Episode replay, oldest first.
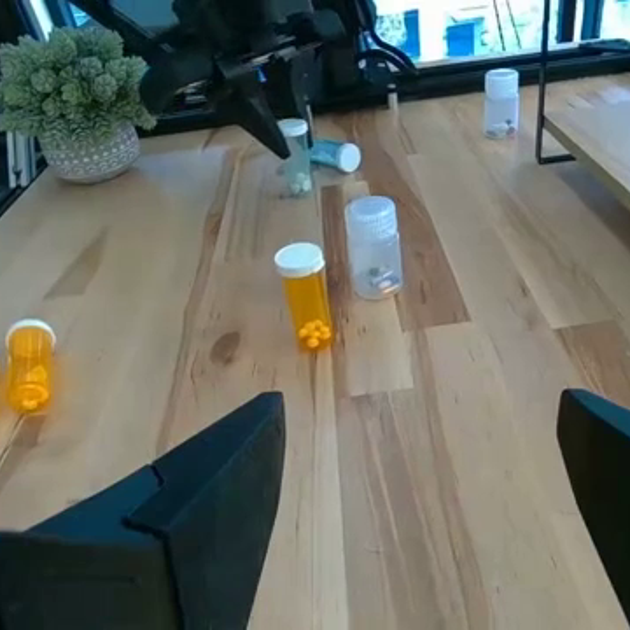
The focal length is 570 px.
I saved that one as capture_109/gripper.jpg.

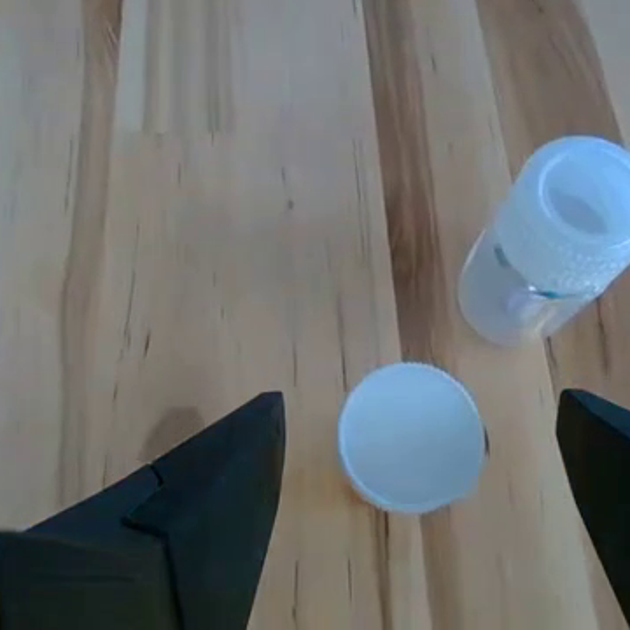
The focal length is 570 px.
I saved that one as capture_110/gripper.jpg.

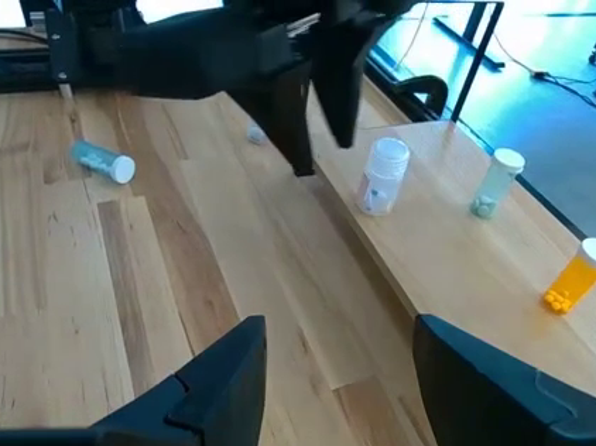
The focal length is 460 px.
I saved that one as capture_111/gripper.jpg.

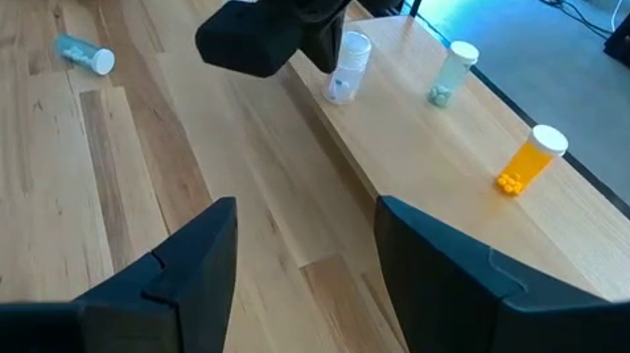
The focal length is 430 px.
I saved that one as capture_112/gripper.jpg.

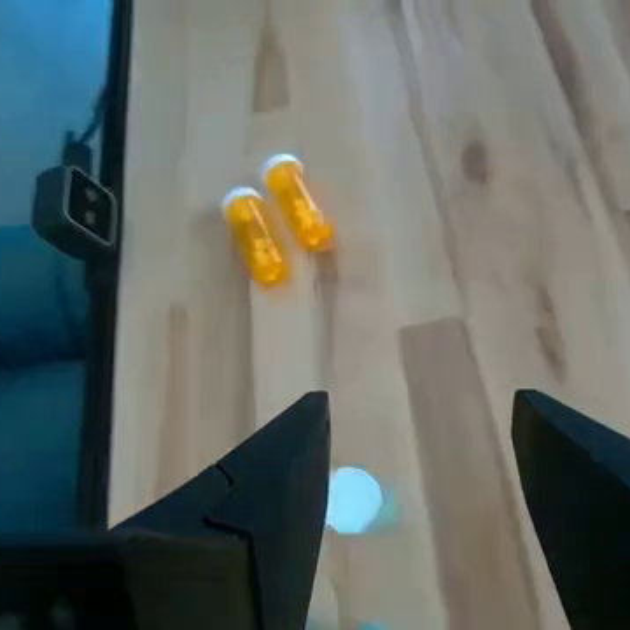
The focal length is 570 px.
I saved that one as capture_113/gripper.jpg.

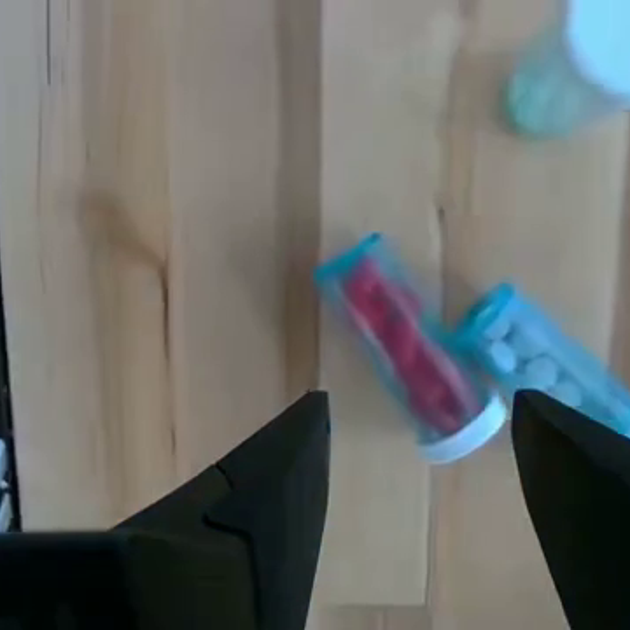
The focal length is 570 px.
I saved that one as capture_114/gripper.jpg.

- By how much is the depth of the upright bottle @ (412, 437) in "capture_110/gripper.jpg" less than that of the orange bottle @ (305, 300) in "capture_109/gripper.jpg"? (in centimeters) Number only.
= 21.9
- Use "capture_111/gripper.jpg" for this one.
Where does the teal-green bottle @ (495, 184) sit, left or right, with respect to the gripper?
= right
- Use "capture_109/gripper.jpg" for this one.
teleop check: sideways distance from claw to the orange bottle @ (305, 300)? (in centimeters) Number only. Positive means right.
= -5.1
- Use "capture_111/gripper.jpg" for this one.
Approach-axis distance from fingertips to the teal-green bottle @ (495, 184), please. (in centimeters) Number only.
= 30.4
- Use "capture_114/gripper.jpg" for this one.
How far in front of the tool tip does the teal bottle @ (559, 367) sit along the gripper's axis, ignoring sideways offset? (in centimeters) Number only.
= 5.7
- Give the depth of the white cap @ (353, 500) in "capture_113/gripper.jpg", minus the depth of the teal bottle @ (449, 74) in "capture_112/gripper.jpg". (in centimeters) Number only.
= -10.4
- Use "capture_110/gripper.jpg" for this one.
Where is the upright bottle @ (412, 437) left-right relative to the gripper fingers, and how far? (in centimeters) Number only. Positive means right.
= -0.4
